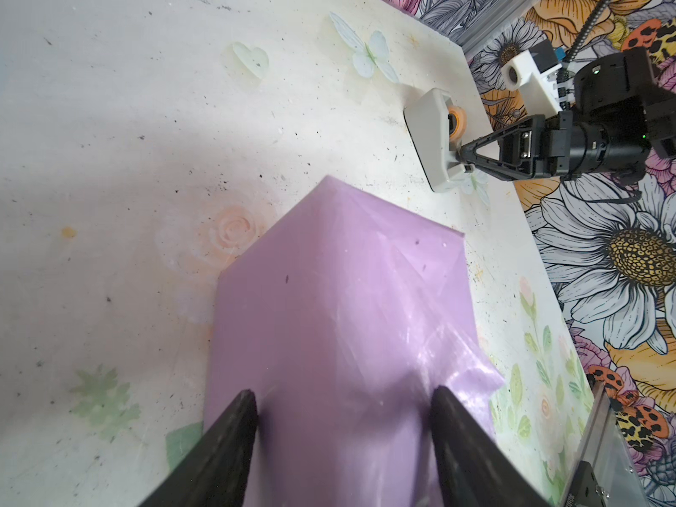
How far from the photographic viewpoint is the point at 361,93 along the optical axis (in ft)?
1.116

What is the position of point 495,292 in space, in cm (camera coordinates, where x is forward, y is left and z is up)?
(40.6, -22.7, -5.2)

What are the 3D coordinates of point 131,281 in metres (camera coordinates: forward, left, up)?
(0.165, 0.117, -0.015)

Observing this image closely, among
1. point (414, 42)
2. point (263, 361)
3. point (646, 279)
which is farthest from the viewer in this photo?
point (646, 279)

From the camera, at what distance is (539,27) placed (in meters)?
0.544

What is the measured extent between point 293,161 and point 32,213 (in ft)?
0.547

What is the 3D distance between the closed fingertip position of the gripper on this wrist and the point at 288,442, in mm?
20

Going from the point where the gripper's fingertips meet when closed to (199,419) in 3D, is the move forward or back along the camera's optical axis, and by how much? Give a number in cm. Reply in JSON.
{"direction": "forward", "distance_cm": 7.2}

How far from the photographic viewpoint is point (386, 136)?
34.7 cm

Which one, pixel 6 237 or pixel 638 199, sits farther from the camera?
pixel 638 199

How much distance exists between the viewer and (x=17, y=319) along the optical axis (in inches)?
5.38

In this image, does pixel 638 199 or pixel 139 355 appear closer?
pixel 139 355

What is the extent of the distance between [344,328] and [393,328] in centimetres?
1.6

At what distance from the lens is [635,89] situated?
0.298 m

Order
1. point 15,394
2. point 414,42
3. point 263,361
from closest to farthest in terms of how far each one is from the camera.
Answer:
point 263,361 → point 15,394 → point 414,42

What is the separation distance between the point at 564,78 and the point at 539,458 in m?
0.439

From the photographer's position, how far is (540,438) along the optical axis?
375 mm

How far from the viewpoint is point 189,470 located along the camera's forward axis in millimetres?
65

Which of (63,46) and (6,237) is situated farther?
(63,46)

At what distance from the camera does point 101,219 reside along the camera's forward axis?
164 millimetres

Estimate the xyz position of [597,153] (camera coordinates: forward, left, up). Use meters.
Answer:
(0.319, -0.301, 0.108)

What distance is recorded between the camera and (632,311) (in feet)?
1.690

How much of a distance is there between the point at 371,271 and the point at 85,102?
0.671ft

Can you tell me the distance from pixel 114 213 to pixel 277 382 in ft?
0.476

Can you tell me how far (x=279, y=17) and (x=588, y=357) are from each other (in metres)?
0.773

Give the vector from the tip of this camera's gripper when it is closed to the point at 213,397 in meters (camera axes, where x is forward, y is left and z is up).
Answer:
(0.059, 0.067, -0.023)

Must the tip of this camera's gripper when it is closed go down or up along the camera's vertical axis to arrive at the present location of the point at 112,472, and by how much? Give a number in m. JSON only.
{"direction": "down", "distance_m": 0.050}
